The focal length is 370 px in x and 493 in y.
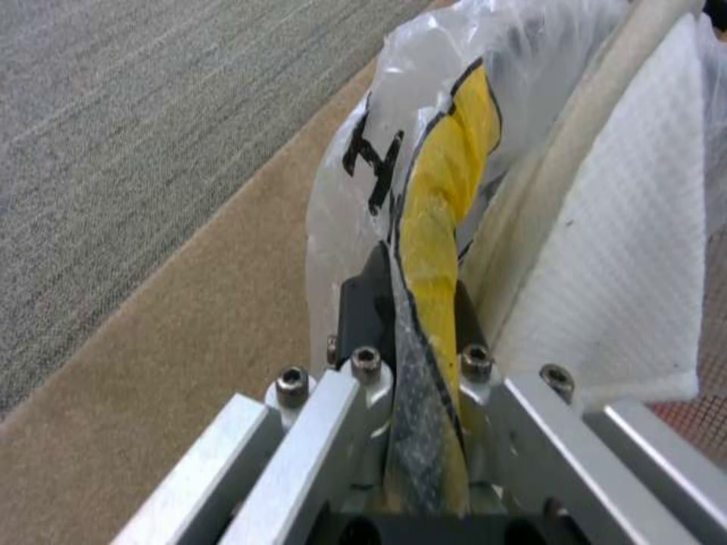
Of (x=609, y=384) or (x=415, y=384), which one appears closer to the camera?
(x=415, y=384)

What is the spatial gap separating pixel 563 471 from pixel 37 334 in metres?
0.50

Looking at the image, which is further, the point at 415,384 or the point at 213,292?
the point at 213,292

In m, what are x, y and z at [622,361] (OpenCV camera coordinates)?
(0.099, 0.026, 0.141)

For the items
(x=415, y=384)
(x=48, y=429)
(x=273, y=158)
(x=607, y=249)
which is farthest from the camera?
(x=273, y=158)

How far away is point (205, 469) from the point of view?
2.76 inches

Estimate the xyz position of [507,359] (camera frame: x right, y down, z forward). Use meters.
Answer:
(0.056, 0.026, 0.146)

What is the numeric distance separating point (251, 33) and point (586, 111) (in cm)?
65.3

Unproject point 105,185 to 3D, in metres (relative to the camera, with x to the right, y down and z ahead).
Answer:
(-0.337, -0.084, 0.479)

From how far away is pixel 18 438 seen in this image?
341 millimetres

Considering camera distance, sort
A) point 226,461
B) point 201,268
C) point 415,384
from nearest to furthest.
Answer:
point 226,461 < point 415,384 < point 201,268

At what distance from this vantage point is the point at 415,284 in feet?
0.35

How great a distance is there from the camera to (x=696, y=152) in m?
0.14

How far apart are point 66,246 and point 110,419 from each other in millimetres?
183

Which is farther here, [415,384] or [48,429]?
[48,429]

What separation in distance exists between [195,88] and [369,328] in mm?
586

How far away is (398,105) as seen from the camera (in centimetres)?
15.3

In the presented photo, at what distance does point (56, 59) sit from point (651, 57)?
0.74m

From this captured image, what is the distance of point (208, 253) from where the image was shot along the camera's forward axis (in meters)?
0.46

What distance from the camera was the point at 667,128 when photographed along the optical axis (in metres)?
0.14

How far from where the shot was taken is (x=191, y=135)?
21.22 inches

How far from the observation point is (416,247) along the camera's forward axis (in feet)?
0.36

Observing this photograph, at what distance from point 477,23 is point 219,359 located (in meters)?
0.36
